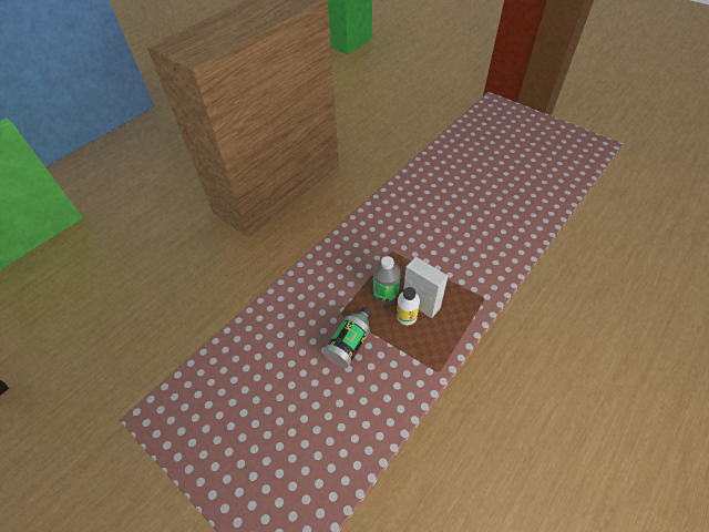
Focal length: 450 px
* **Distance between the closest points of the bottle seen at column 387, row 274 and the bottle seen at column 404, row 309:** 0.03 m
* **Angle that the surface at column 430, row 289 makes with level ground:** 90 degrees
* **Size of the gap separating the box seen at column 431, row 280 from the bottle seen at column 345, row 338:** 0.11 m
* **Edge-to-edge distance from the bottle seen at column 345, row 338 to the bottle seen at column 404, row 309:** 0.07 m
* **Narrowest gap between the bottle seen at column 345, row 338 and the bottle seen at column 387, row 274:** 0.06 m
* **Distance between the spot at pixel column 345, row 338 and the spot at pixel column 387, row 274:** 0.19 m
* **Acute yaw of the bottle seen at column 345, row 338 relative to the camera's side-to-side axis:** 60 degrees
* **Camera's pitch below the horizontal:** 53 degrees
